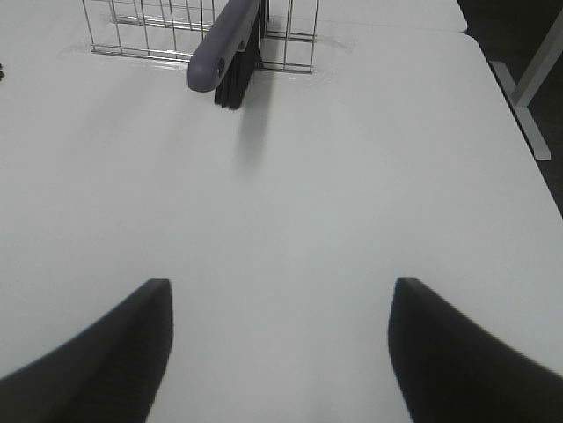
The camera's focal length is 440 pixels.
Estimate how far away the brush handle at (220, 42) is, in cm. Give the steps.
Actual size: about 3.0 cm
Edges: (207, 33), (235, 52)
Apparent size = sqrt((235 - 207)^2 + (52 - 33)^2) = 34 px
Depth = focal length * actual size / apparent size = 440 * 3.0 / 34 = 38.8 cm
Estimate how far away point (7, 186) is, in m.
0.436
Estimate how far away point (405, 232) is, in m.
0.436
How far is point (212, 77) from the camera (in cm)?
36.2
